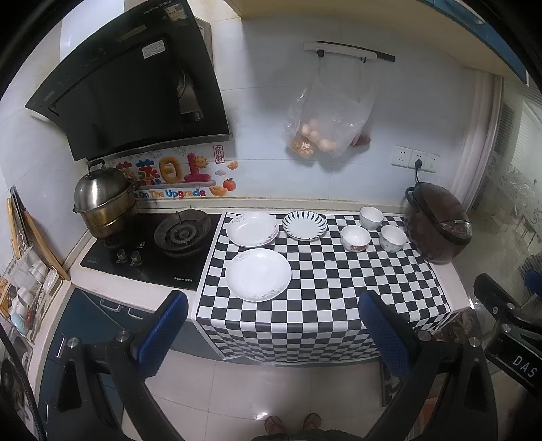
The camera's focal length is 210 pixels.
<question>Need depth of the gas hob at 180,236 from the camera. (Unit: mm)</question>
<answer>~781 millimeters</answer>
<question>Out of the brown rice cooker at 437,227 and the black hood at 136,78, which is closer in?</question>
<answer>the black hood</answer>
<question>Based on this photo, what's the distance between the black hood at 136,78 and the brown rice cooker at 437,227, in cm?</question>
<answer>~108.2 centimeters</answer>
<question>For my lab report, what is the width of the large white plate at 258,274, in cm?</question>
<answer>~21.1 centimeters</answer>
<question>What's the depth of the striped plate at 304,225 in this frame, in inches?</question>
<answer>~33.4 inches</answer>
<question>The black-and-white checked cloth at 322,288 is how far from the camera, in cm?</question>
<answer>~61.5 centimeters</answer>
